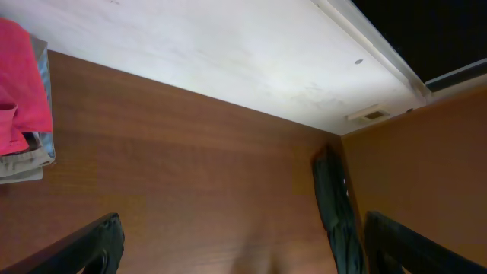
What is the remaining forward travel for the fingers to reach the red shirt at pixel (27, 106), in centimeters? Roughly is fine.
24 cm
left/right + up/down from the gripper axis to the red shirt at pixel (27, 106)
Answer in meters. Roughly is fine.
0.29 m left; 0.03 m down
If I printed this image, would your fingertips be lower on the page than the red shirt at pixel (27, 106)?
yes
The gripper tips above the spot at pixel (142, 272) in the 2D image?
yes
